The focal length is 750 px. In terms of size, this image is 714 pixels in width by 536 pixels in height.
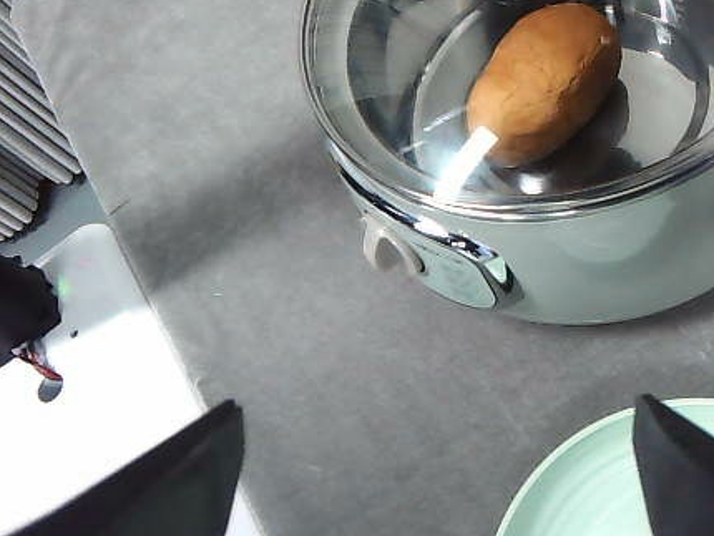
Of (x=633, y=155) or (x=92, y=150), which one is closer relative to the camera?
(x=633, y=155)

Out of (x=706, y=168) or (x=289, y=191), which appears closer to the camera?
(x=706, y=168)

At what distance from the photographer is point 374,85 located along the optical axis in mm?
398

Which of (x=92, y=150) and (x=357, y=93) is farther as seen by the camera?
(x=92, y=150)

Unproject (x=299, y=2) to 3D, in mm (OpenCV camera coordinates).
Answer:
(-45, -208, 592)

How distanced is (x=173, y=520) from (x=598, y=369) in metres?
0.32

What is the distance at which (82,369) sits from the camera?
52.0 centimetres

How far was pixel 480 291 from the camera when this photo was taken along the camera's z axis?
1.125ft

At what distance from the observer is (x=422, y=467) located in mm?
401

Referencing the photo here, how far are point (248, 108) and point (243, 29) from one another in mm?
83

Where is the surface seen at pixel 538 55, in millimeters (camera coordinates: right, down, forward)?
(87, -102, 352)

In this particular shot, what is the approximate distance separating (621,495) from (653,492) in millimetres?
259

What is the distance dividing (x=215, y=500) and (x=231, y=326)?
37.9cm

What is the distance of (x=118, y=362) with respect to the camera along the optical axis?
1.674 ft

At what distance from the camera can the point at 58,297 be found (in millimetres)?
557

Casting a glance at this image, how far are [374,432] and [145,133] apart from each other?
1.025ft

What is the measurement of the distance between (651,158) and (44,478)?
41.1cm

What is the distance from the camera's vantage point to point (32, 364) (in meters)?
0.53

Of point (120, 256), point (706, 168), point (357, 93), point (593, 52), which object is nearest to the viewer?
point (706, 168)

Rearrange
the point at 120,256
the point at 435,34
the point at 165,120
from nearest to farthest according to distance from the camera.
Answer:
the point at 435,34
the point at 120,256
the point at 165,120

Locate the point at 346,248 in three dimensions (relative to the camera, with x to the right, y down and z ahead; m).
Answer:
(-0.007, -0.013, 0.478)

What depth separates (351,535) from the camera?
15.83 inches

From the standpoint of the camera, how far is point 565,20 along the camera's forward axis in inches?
14.00
